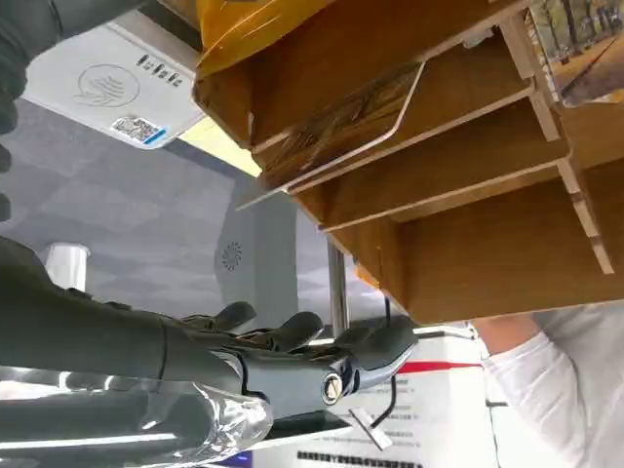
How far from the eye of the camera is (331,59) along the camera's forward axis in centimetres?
15.8

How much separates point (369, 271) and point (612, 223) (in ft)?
0.358

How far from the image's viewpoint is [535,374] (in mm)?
697

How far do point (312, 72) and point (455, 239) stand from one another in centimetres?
12.2

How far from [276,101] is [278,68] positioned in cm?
1.7

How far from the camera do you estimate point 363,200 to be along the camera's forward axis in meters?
0.189

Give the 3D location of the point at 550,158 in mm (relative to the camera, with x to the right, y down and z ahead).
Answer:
(79, -25, 143)

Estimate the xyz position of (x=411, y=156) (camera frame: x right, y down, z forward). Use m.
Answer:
(0.042, -0.032, 0.179)

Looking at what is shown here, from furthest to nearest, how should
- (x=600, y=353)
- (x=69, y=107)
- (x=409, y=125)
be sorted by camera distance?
(x=600, y=353) → (x=69, y=107) → (x=409, y=125)

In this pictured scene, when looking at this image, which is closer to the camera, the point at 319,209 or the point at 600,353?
the point at 319,209

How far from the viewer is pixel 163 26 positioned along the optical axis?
189 millimetres

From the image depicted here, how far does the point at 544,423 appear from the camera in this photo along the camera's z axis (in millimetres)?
694

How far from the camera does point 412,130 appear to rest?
0.490 ft

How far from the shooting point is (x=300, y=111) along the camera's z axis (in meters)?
0.159

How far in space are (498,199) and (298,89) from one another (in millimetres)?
123

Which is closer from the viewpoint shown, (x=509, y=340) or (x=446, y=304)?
(x=446, y=304)

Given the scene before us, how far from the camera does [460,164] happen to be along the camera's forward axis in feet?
0.534
